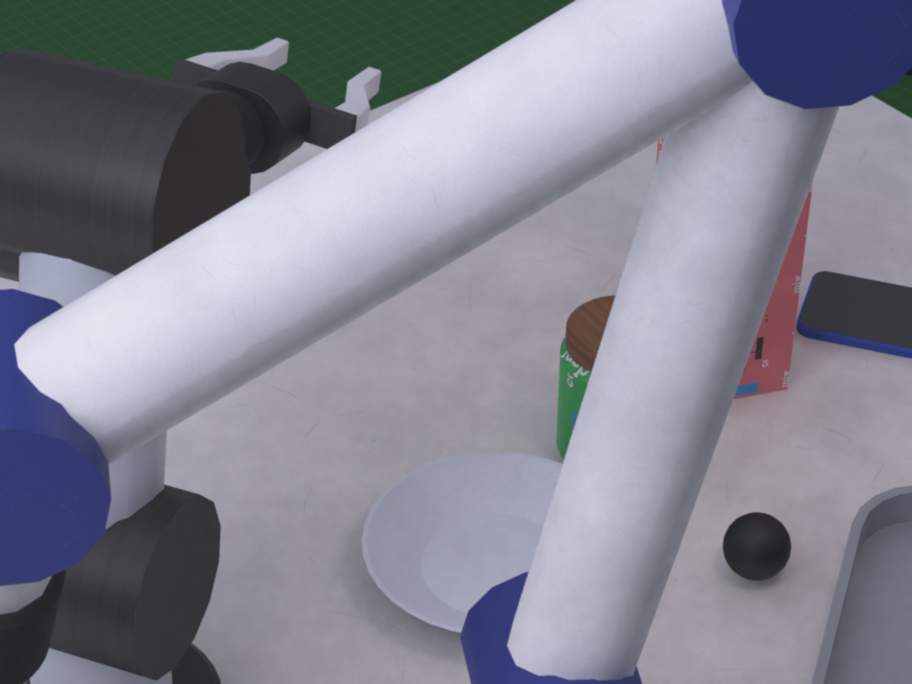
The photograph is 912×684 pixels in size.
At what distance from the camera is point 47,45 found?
2969mm

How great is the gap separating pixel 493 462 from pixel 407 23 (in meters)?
1.70

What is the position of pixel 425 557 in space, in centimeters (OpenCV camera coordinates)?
(-1.8, 12.7, 135.0)

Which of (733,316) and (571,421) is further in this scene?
(571,421)

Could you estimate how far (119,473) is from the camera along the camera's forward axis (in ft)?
3.60

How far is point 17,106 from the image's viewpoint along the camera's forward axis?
103.3 centimetres

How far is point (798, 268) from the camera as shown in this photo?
141.9cm

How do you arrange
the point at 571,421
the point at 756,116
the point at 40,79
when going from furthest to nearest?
the point at 571,421 → the point at 40,79 → the point at 756,116

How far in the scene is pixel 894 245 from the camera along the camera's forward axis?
1.61 meters

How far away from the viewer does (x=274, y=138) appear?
1.21m

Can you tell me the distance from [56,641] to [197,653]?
134mm

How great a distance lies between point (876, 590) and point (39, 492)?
657mm

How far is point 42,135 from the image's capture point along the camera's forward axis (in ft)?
3.36

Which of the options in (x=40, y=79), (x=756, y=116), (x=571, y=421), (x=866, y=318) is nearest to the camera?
(x=756, y=116)

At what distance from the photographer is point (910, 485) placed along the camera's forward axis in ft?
4.62

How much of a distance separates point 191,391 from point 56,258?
0.823 ft

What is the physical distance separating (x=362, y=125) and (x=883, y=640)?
41.5 cm

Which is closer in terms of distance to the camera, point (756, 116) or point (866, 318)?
point (756, 116)

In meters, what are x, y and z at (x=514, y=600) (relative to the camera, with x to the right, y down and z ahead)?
(0.026, 0.116, 1.030)

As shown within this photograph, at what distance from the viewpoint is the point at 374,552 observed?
1329mm

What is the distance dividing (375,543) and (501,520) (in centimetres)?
8.5

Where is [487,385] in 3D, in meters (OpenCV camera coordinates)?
(0.020, 0.028, 1.482)

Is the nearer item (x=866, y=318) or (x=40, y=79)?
(x=40, y=79)
